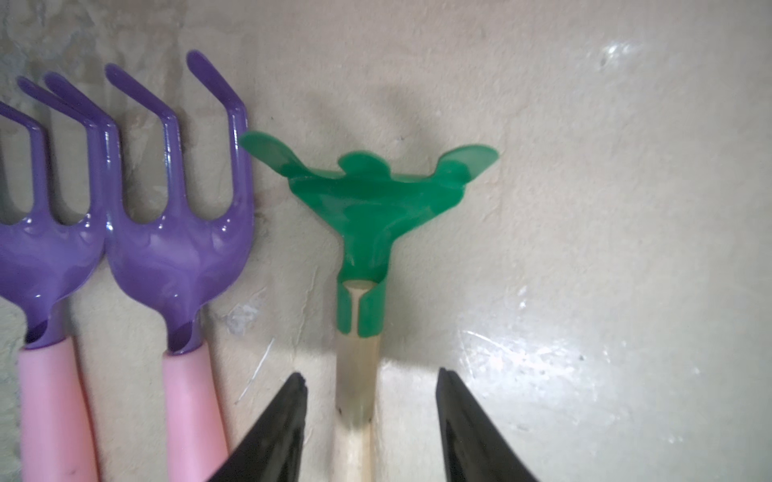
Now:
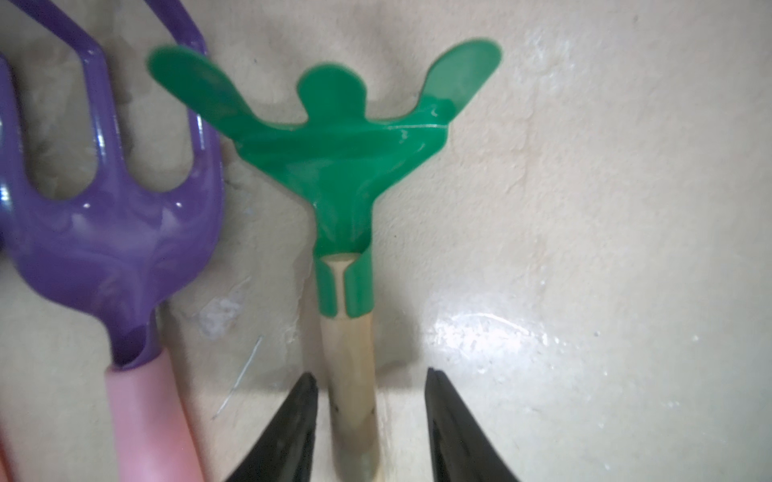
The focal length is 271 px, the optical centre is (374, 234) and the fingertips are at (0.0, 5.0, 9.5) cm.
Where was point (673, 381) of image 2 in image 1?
[673, 414]
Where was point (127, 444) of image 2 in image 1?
[174, 416]
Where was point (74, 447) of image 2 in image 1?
[135, 414]
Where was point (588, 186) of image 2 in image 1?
[564, 215]
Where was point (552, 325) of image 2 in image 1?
[534, 346]
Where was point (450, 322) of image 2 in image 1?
[435, 336]
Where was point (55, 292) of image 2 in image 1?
[134, 292]
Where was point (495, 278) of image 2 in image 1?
[475, 298]
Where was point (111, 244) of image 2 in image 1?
[173, 258]
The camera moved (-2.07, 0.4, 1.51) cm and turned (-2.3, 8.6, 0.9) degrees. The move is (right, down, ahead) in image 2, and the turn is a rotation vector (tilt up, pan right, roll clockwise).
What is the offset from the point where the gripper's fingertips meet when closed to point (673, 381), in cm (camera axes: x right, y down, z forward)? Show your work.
Same point in image 1: (673, 414)
Lens distortion: small
Without the rotation = (673, 414) rotated by (2.3, -8.6, -0.9) degrees = (592, 373)
Disparity in x = 592 - 673 = -81 px
Pixels from centre = 592 - 374 = 218 px
Depth = (focal length * move right - pixels from centre * move ahead) / disparity = (271 * (-2.07) - 218 * 1.51) / (-81) = (-560.97 - 329.18) / (-81) = -890.15 / (-81) = 11.0 cm
Right of the camera ≈ 12.2 cm
Down from the camera ≈ 5.6 cm
Offset = (right, down, depth) - fingertips = (12.2, 5.6, 11.0) - (0.0, 5.0, 9.5) = (12.2, 0.6, 1.5) cm
Between the fingers? no
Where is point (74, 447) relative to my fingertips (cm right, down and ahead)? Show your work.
Same point in image 1: (135, 414)
Lens distortion: small
Without the rotation = (135, 414) rotated by (2.3, -8.6, -0.9) degrees = (63, 431)
Disparity in y = 431 - 447 = -16 px
Pixels from centre = 431 - 234 = 197 px
Depth = (focal length * move down - pixels from centre * move ahead) / disparity = (271 * 0.4 - 197 * 1.51) / (-16) = (108.4 - 297.47) / (-16) = -189.07 / (-16) = 11.8 cm
Right of the camera ≈ -13.1 cm
Down from the camera ≈ 8.8 cm
Offset = (right, down, depth) - fingertips = (-13.1, 8.8, 11.8) - (0.0, 5.0, 9.5) = (-13.1, 3.8, 2.3) cm
Between the fingers? no
